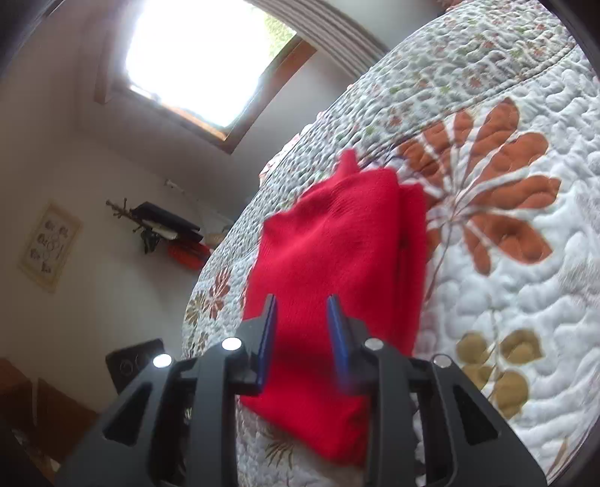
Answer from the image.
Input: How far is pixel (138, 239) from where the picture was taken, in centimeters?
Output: 205.3cm.
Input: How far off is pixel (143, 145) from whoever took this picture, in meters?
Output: 2.012m.
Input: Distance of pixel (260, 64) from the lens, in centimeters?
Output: 142.1cm.
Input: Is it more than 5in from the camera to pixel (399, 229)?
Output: Yes.
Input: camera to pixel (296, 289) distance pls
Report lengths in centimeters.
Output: 20.4cm.
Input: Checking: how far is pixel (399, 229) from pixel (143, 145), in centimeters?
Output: 288.8cm.
